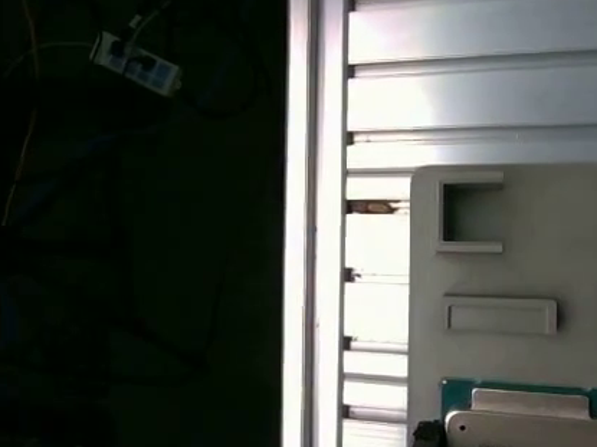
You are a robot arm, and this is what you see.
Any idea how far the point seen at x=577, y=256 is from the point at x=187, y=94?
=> Around 101.8 cm
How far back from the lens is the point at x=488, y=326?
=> Around 29.3 cm
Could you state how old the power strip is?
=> The age of the power strip cannot be determined from this photo.
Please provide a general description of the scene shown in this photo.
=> The right side of the photo shows a brightly lit, slotted metal surface with a grey panel resting on it, which bears raised rectangular features and a green and metallic part near the bottom edge. The left side is very dark, with a power strip and some thin cables visible near the top.
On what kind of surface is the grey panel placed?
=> The grey panel is placed on a shiny, silver metal surface with parallel grooves.
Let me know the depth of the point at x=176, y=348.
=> Around 116.6 cm
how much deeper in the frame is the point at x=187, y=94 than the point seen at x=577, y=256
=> Around 90.5 cm
